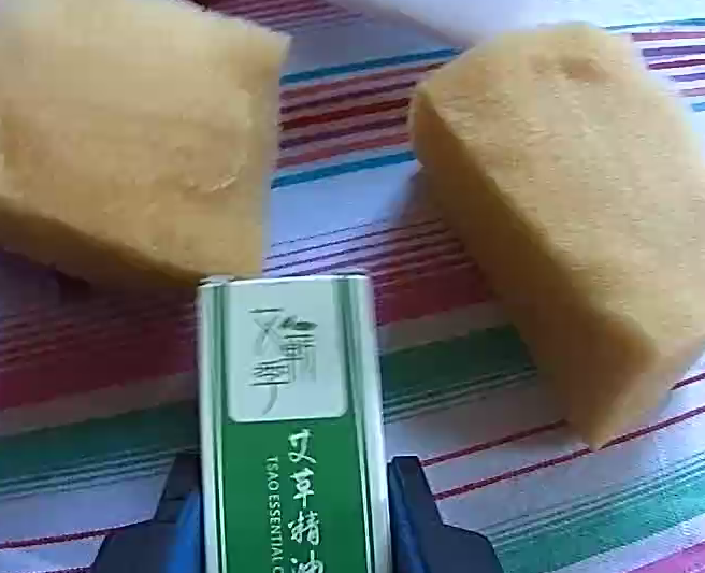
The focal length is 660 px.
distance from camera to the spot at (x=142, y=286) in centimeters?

13.7 centimeters

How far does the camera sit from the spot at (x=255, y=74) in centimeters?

13.5 centimeters

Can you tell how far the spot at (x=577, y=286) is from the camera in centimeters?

11.5 centimeters

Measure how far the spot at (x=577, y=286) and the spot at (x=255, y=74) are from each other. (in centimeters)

7.9 centimeters

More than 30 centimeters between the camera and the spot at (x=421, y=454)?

no

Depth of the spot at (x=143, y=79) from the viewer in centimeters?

12.6 centimeters

